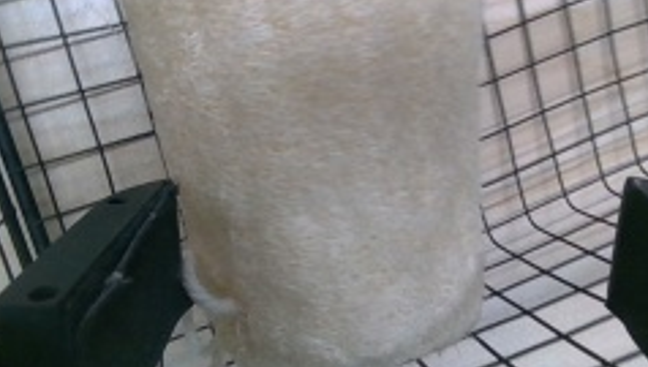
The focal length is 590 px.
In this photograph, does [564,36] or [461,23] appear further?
[564,36]

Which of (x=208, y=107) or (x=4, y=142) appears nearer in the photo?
(x=208, y=107)

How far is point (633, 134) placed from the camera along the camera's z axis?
175 millimetres

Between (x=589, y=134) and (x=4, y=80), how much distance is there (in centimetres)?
15.6

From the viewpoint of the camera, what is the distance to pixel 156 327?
0.283ft

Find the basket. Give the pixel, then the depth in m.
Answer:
(646, 14), 0.170 m

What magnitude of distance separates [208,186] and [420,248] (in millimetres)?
37

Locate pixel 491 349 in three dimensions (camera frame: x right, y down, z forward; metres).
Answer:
(0.049, 0.049, 0.173)

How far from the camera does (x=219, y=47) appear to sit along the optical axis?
0.076 meters

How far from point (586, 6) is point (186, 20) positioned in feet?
0.427

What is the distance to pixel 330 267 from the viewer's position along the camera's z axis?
88 millimetres

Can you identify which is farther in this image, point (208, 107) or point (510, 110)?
point (510, 110)

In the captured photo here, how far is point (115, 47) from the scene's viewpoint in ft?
0.453

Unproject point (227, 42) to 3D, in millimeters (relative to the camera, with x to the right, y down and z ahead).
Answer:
(-12, -18, 75)

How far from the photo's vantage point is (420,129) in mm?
94

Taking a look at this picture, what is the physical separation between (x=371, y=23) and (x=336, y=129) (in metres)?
0.014

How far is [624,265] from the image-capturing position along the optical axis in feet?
0.300

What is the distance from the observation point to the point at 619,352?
0.189m
